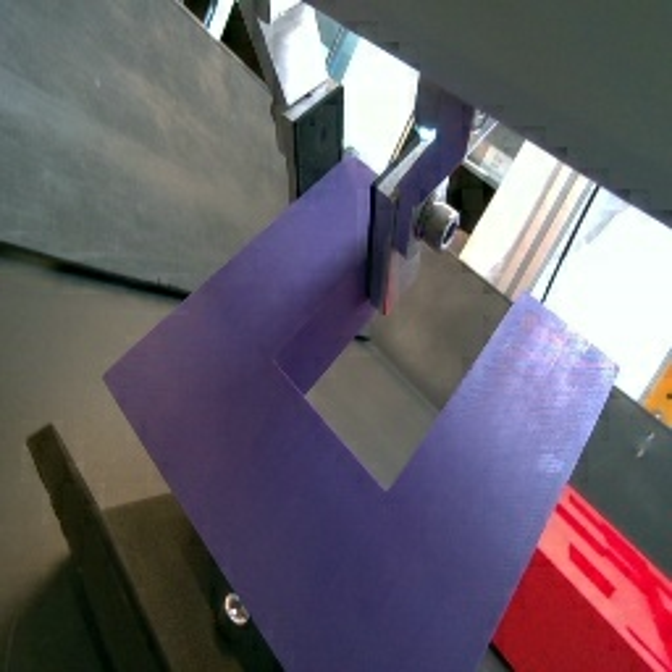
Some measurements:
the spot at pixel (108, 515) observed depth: 14.0 centimeters.
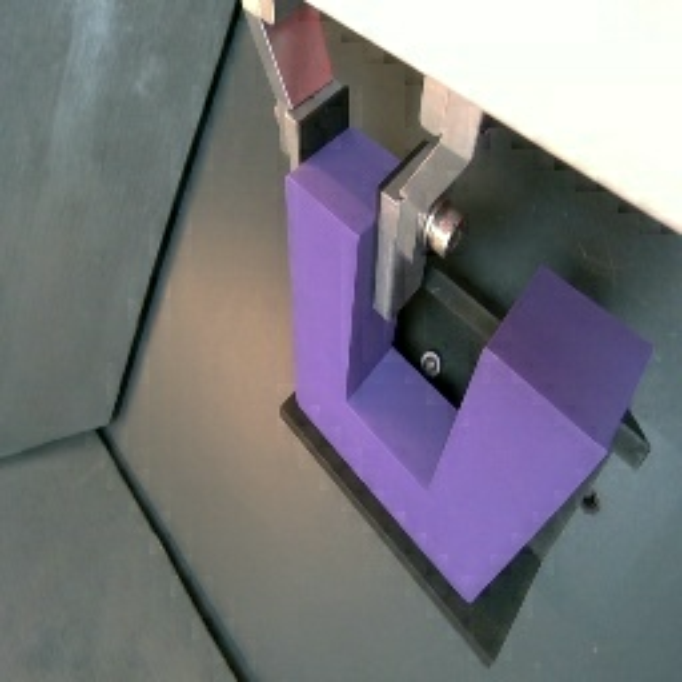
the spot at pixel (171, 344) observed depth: 30.1 centimeters.
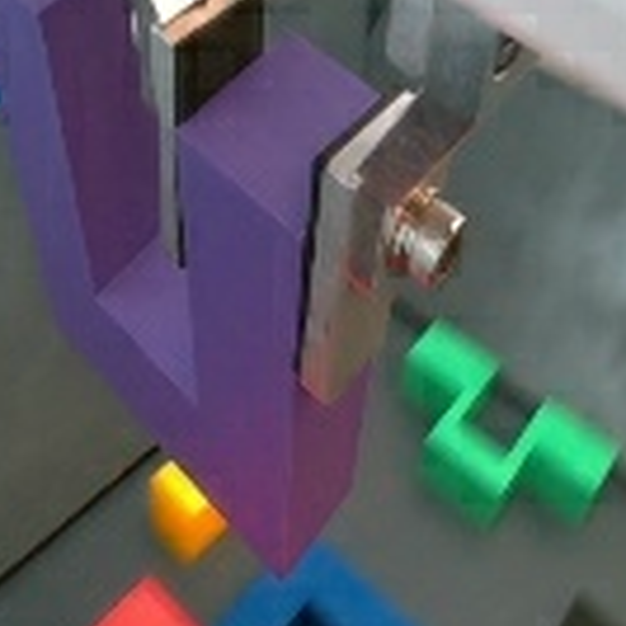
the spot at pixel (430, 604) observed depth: 49.6 centimeters.
